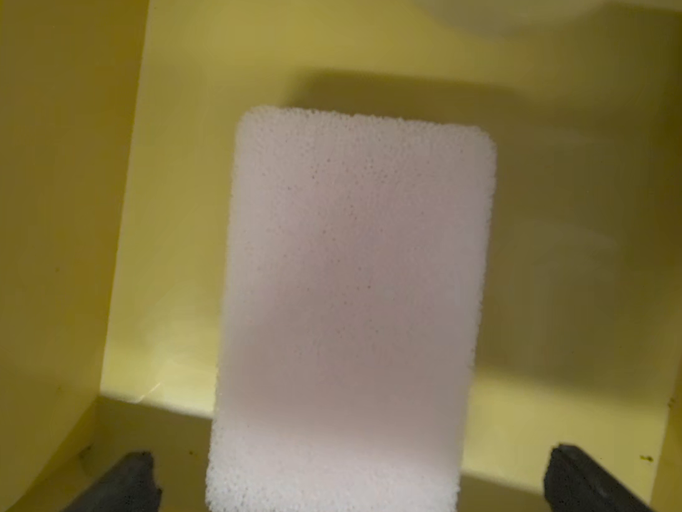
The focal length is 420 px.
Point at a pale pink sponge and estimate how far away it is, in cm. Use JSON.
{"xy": [352, 320], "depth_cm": 11.5}
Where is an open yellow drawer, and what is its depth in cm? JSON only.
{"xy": [47, 190], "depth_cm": 11.1}
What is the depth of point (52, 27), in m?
0.104
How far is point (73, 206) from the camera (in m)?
0.122
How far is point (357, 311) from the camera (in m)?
0.115
